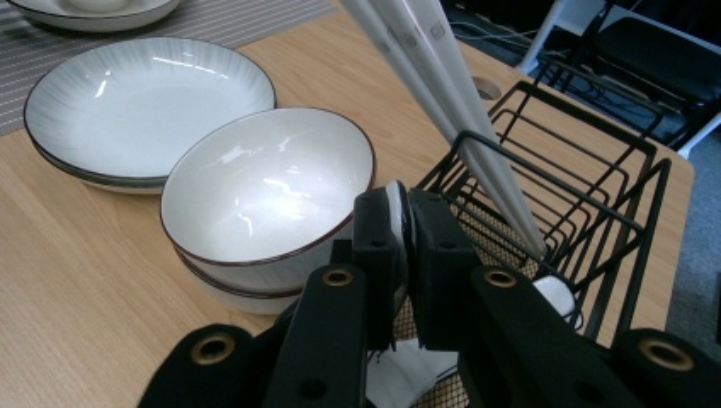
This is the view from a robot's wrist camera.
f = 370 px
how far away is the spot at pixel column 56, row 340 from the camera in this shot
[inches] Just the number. 8.2
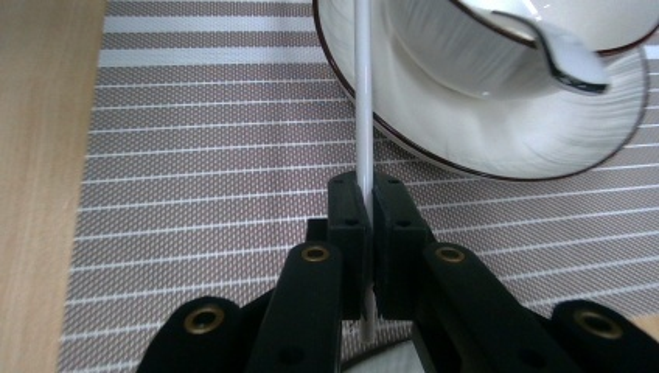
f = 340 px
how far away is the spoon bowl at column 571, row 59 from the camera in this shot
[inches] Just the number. 3.8
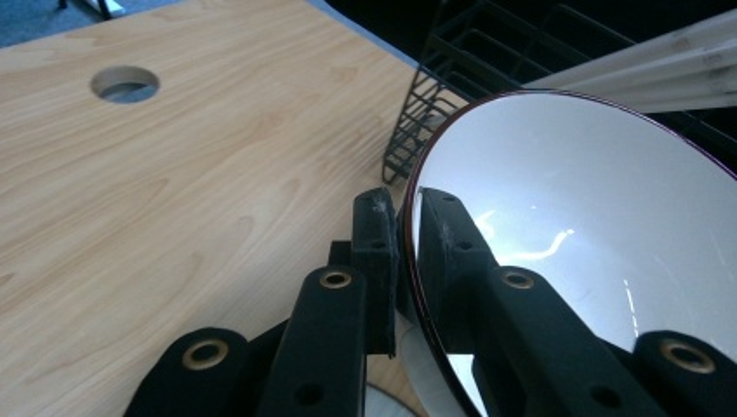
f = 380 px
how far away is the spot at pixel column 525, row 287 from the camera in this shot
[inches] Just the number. 2.6
